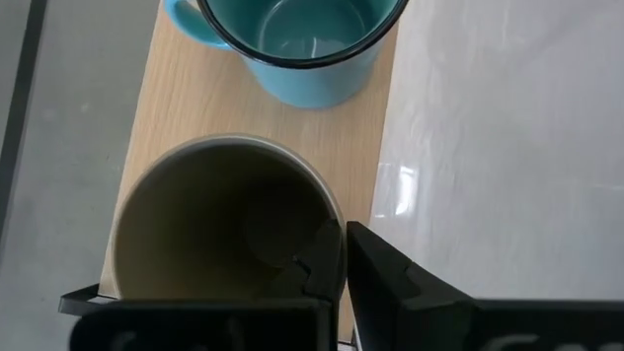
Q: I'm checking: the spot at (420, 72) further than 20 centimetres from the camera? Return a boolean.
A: True
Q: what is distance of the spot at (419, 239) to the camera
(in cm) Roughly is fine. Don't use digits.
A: Thirty-seven centimetres
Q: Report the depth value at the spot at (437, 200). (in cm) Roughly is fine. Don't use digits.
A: Thirty-seven centimetres
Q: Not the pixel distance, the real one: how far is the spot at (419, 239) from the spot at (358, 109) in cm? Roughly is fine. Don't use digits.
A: Twenty-two centimetres
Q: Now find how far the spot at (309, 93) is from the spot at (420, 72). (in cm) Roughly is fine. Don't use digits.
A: Twenty-five centimetres
